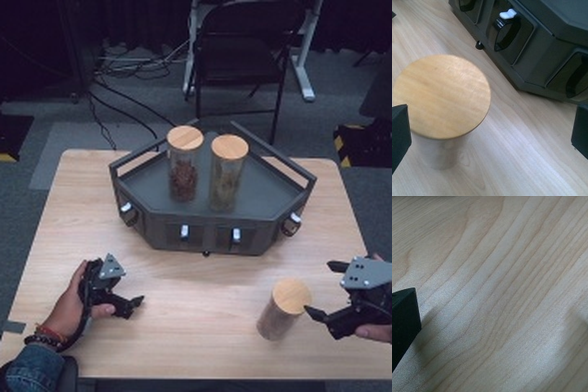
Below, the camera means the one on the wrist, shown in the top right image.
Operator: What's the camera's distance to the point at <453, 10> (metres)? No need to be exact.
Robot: 0.40 metres
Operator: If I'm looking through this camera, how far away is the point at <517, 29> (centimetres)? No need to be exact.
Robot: 25 centimetres
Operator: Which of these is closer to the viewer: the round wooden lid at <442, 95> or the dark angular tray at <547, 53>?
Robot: the round wooden lid
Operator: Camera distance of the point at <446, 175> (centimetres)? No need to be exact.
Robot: 23 centimetres
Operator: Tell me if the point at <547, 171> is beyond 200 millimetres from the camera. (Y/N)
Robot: Y
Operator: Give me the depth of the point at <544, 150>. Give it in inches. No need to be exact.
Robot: 11 inches
